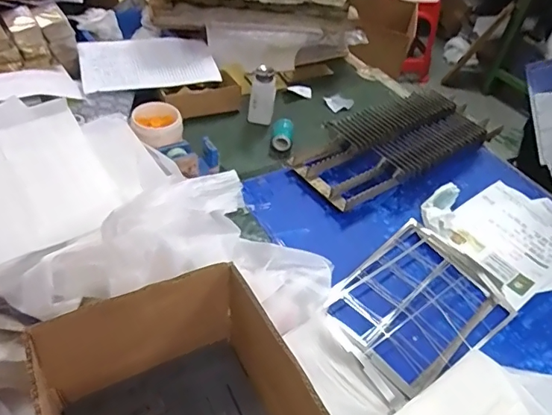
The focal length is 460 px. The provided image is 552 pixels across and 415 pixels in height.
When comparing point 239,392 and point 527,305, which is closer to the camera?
point 239,392

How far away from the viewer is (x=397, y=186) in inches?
37.40

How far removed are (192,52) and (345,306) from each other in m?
0.714

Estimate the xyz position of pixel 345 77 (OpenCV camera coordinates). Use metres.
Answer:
(0.193, -0.360, 1.285)

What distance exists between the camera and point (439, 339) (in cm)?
72.4

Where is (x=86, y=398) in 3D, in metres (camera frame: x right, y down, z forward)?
(-0.233, 0.236, 0.574)

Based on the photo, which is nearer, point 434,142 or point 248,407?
point 248,407

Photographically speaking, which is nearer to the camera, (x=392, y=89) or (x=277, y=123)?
(x=277, y=123)

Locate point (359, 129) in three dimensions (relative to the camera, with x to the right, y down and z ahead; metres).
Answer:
(0.178, -0.167, 0.994)

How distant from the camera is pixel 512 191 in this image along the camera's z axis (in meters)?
0.985

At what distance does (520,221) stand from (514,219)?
12 millimetres

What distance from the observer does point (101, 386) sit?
0.590 metres

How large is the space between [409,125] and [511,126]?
74.73 inches

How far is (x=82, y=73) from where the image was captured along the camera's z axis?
1.032 metres

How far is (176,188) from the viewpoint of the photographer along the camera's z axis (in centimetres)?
62.3

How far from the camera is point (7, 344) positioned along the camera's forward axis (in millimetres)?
553

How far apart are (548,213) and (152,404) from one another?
0.840 metres

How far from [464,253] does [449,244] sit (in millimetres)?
30

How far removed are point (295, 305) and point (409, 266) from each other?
24.8 centimetres

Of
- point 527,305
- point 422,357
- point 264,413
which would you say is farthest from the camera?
point 527,305

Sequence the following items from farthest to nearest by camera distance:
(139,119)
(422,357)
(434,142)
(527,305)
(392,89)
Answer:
(392,89) > (434,142) > (139,119) > (527,305) > (422,357)

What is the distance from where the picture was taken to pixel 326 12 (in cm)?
116.3

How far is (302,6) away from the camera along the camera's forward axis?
1149mm
